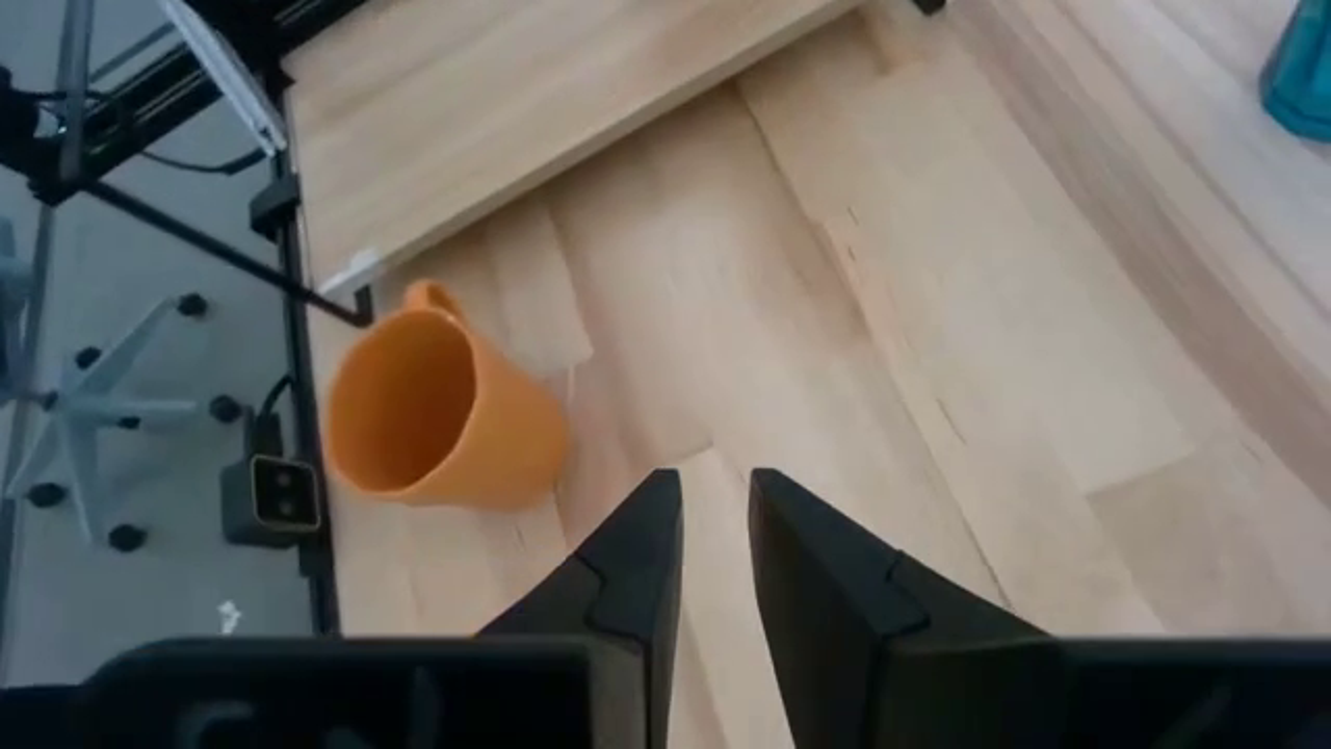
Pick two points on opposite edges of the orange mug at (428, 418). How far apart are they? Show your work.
Actual size ≈ 11.4 cm
Edge pixels: (354, 346), (519, 507)
Apparent size = √((519 - 354)² + (507 - 346)²) = 231 px
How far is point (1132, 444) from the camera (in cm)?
27.9
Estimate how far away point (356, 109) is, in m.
0.46
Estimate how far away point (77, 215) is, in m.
2.16
